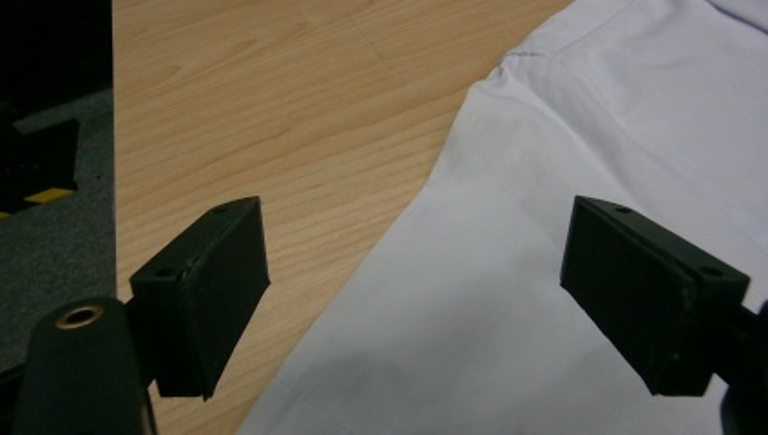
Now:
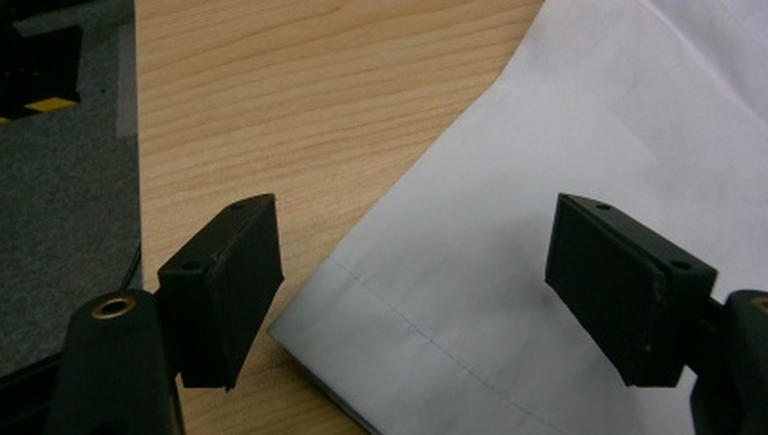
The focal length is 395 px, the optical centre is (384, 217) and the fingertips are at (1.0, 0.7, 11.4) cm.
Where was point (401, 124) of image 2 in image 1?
[343, 235]
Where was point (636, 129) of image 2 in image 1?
[542, 223]
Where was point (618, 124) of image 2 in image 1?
[527, 219]
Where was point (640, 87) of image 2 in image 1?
[543, 185]
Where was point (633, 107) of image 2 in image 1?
[538, 203]
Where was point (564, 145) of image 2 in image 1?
[484, 242]
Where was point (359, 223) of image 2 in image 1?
[309, 331]
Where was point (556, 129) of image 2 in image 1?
[477, 227]
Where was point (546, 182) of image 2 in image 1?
[473, 270]
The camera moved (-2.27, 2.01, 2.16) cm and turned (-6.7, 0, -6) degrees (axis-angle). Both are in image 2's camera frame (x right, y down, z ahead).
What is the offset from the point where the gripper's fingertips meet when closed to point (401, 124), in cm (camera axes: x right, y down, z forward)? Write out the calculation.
In image 1: (343, 235)
Lens distortion: small
Without the rotation = (343, 235) rotated by (6.7, 0, 6) degrees = (344, 184)
Parallax in y = 184 − 124 = 60 px
Pixels from centre = 184 − 217 = -33 px
Depth = (focal length × move down − pixels from centre × move ahead) ÷ parallax = (395 × 2.01 − (-33) × 2.16) ÷ 60 = (793.95 − (-71.28)) ÷ 60 = 865.23 ÷ 60 = 14.4 cm
Right of the camera = (x − centre x) × depth ÷ focal length = (401 − 384) × 14.4 ÷ 395 = 0.6 cm
Down from the camera = (y − centre y) × depth ÷ focal length = (124 − 217) × 14.4 ÷ 395 = -3.4 cm
Offset = (right, down, depth) − fingertips = (0.6, -3.4, 14.4) − (1.0, 0.7, 11.4) = (-0.4, -4.1, 3.0) cm
If I closed now, would that point be between the fingertips? no
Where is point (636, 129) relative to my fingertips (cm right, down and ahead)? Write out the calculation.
In image 1: (542, 223)
Lens distortion: small
Without the rotation = (542, 223) rotated by (6.7, 0, 6) degrees = (543, 193)
Parallax in x = 543 − 636 = -93 px
Pixels from centre = 543 − 384 = 159 px
Depth = (focal length × move right − pixels from centre × move ahead) ÷ parallax = (395 × (-2.27) − 159 × 2.16) ÷ (-93) = (-896.65 − 343.44) ÷ (-93) = -1240.09 ÷ (-93) = 13.3 cm
Right of the camera = (x − centre x) × depth ÷ focal length = (636 − 384) × 13.3 ÷ 395 = 8.5 cm
Down from the camera = (y − centre y) × depth ÷ focal length = (129 − 217) × 13.3 ÷ 395 = -3.0 cm
Offset = (right, down, depth) − fingertips = (8.5, -3.0, 13.3) − (1.0, 0.7, 11.4) = (7.5, -3.7, 1.9) cm
If I closed now, would that point be between the fingertips? no
